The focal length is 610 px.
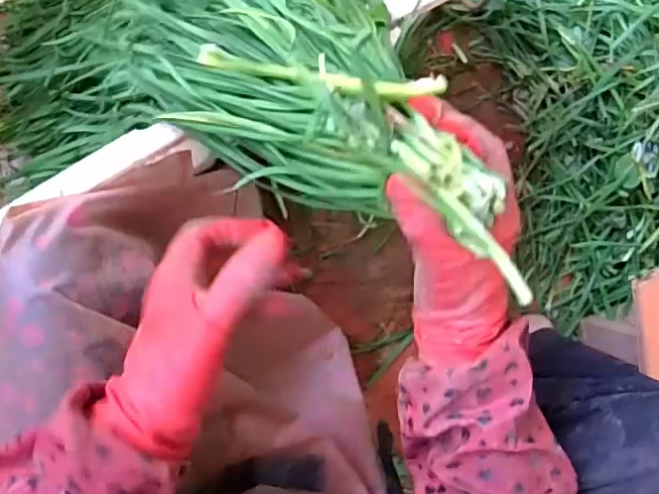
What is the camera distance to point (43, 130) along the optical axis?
2.430ft

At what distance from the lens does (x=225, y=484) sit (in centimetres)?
46.0

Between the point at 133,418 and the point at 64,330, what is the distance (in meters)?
0.105

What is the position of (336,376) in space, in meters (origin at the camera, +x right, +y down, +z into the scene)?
(0.007, 0.133, 0.617)

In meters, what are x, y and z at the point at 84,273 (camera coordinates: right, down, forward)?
(-0.164, 0.019, 0.386)

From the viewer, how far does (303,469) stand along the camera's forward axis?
535 millimetres

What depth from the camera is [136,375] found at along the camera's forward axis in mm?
312

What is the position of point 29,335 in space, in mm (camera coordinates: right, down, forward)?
(-200, 62, 371)

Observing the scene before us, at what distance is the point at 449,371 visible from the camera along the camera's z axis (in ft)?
1.158

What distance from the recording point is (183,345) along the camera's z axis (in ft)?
0.996

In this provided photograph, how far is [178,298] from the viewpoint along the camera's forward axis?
318 mm

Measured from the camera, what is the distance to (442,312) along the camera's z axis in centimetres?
35.5

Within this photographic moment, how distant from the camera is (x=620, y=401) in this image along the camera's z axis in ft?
1.479
